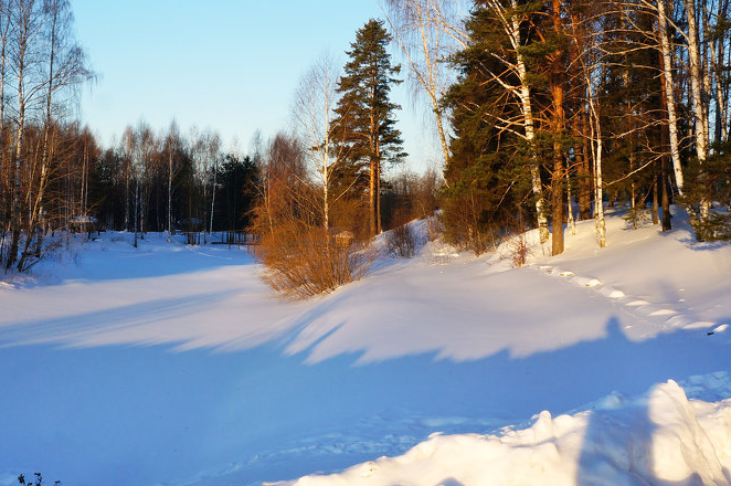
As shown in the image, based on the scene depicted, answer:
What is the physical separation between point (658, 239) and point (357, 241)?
834cm

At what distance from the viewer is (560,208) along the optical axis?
17519 millimetres

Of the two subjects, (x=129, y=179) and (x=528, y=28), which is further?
(x=129, y=179)

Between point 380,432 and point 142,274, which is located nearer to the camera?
point 380,432

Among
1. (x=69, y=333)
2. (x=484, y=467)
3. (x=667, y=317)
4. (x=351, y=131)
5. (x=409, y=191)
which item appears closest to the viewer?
(x=484, y=467)

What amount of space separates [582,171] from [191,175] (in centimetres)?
4571

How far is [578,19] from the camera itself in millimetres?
15733

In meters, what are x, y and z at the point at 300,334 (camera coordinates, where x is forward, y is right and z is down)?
(12.37, -1.30, 1.71)

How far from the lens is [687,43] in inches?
498

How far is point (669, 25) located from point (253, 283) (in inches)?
631

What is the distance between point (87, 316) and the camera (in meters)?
16.2

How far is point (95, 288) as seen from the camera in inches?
856

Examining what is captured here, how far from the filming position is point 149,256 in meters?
33.7

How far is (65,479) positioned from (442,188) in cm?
1576

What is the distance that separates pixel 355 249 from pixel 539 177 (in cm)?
550

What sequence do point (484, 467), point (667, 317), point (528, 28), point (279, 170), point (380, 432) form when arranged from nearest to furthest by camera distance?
point (484, 467), point (380, 432), point (667, 317), point (528, 28), point (279, 170)

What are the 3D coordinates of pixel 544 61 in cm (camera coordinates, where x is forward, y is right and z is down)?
(1707, 470, -489)

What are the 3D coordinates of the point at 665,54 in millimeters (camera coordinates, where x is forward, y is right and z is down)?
(12518, 5667, -3653)

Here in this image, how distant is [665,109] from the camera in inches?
634

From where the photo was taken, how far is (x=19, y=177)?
20491mm

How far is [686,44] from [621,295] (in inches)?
212

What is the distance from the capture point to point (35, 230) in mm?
22927

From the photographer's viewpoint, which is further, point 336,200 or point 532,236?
point 336,200
